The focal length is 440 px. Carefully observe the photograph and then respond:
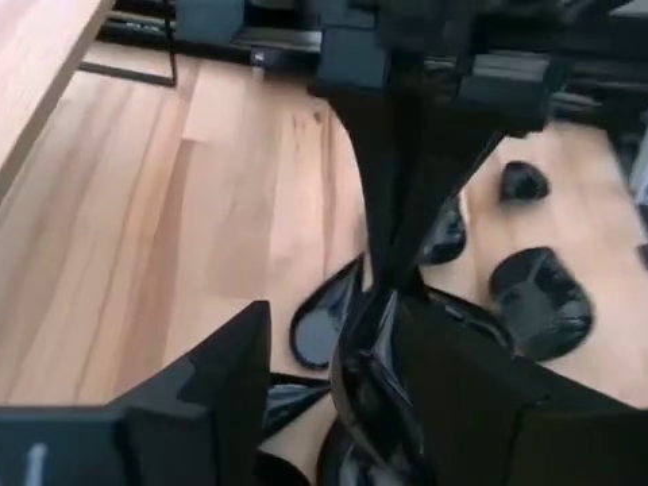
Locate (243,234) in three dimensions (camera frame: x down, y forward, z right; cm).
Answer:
(-0.7, 36.1, -6.7)

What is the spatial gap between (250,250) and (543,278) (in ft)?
0.803

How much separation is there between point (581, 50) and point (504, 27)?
0.020 metres

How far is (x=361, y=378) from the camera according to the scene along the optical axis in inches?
5.59

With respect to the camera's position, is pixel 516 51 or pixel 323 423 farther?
pixel 323 423

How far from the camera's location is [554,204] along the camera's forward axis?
0.455 metres

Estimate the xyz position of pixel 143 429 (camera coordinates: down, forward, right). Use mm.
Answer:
(17, 38, -16)

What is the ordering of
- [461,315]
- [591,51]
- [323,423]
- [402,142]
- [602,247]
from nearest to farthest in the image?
1. [591,51]
2. [402,142]
3. [323,423]
4. [461,315]
5. [602,247]

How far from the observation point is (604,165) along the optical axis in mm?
503

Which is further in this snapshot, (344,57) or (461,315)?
(461,315)

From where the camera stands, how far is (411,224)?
15.0 centimetres

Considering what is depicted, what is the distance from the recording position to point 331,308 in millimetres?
330

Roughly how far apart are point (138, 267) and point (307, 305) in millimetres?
132

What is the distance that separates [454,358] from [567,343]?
0.326m

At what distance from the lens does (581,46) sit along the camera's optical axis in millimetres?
113

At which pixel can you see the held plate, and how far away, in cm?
(365,385), 14.2 cm

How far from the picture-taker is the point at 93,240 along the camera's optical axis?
0.329 m

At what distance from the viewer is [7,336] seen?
28.1 cm
